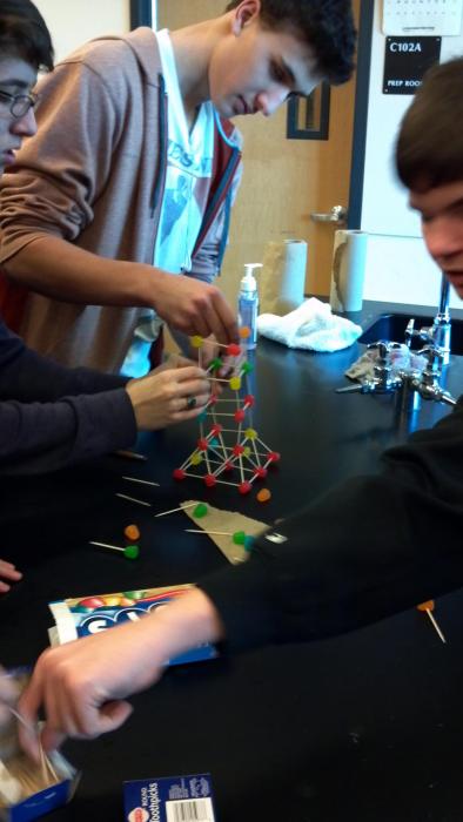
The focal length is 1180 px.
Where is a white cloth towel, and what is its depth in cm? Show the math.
Location: (309, 328)
Endpoints: (257, 323), (361, 331)
Size in pixels = √((361 - 257)² + (331 - 323)²) = 104 px
True size ≈ 21.0 cm
Distance from the camera = focal length × true size / size in pixels = 1180 × 21.0 / 104 = 238.3 cm
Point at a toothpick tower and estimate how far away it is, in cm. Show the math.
Location: (228, 426)
Endpoints: (229, 484), (241, 329)
Size in pixels = √((241 - 229)² + (484 - 329)²) = 155 px
True size ≈ 24.2 cm
Distance from the camera = focal length × true size / size in pixels = 1180 × 24.2 / 155 = 184.2 cm
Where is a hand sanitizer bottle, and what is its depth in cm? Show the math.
Location: (249, 304)
Endpoints: (248, 350), (249, 263)
Size in pixels = √((249 - 248)² + (350 - 263)²) = 87 px
True size ≈ 16.9 cm
Distance from the camera = focal length × true size / size in pixels = 1180 × 16.9 / 87 = 229.2 cm
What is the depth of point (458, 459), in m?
1.374
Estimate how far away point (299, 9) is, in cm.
192.8
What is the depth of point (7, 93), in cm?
164.9
